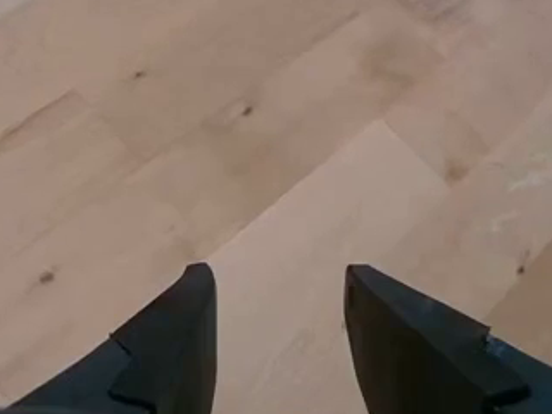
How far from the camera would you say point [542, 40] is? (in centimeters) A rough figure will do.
About 32 cm.

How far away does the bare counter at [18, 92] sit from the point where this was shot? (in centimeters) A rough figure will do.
24 cm from the camera.

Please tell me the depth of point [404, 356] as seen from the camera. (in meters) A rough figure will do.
I'd estimate 0.08 m.

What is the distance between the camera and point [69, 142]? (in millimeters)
Close to 234 mm.

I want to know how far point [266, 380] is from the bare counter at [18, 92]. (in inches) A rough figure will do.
I'd say 6 in.

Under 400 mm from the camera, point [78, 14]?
yes

